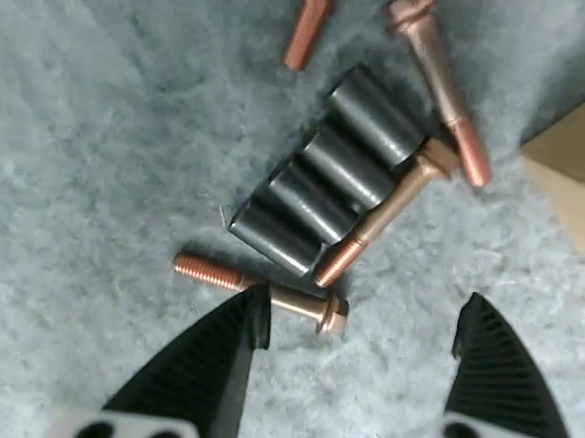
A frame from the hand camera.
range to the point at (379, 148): 0.146 m.
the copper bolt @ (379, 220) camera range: 0.161 m.
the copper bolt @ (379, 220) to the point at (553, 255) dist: 0.080 m.
